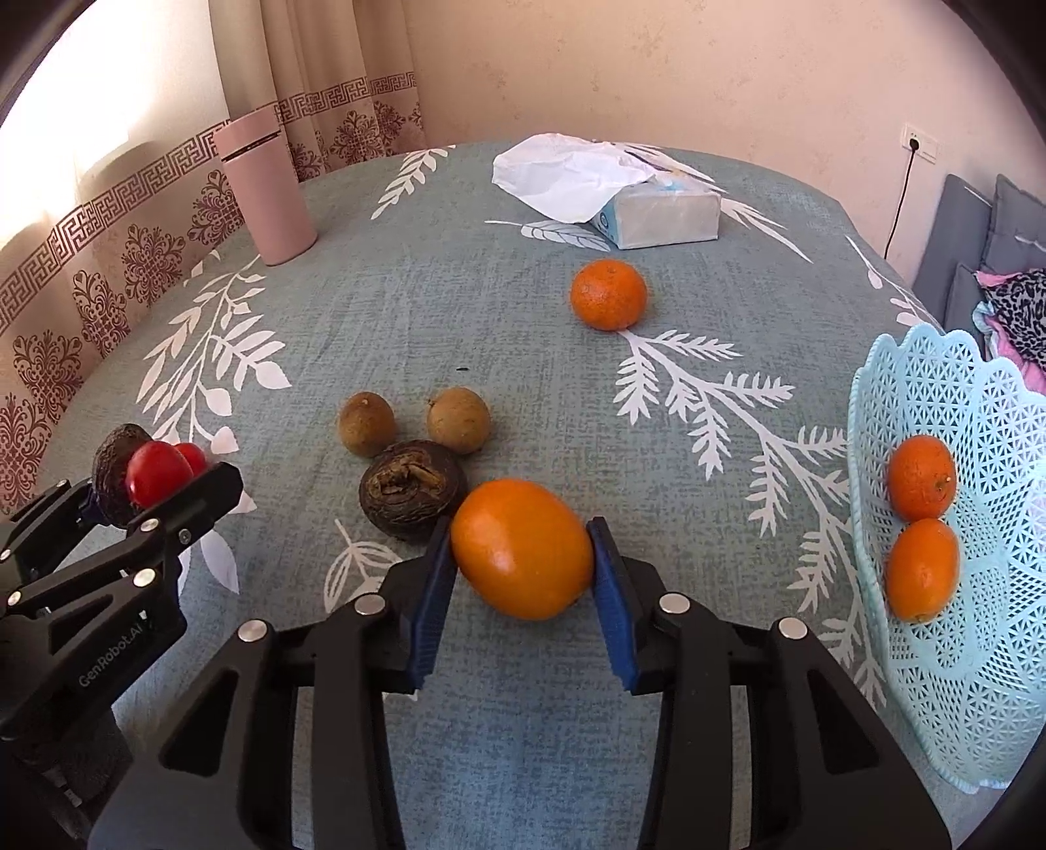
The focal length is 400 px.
If the robot exchanged the positions of the pink cylindrical bottle at [252, 148] and the orange at [521, 547], would the pink cylindrical bottle at [252, 148] appear on the left or right of the orange at [521, 547]? -> Right
Imagine walking toward the camera from a point far beyond both objects along its line of sight. Which would you reach second, the pink cylindrical bottle at [252, 148] or the orange at [521, 547]? -> The orange
Taking horizontal pixel position as a number rising toward the right, does the pink cylindrical bottle at [252, 148] score lower than the orange at [521, 547]? -> Yes
